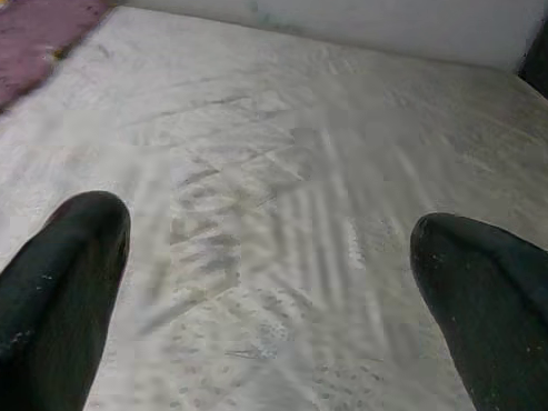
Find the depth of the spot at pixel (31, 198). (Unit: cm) The spot at pixel (31, 198) is at a depth of 57.2 centimeters.
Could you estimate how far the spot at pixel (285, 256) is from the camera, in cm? The spot at pixel (285, 256) has a depth from the camera of 58.8 centimeters.
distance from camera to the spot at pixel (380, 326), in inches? From the viewpoint of this photo, the spot at pixel (380, 326) is 20.9 inches away.
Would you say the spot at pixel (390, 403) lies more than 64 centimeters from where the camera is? no
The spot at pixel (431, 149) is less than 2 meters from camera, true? yes
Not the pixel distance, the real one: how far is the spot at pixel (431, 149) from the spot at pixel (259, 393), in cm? From the spot at pixel (431, 149) to the spot at pixel (259, 393) it is 67.1 centimeters.
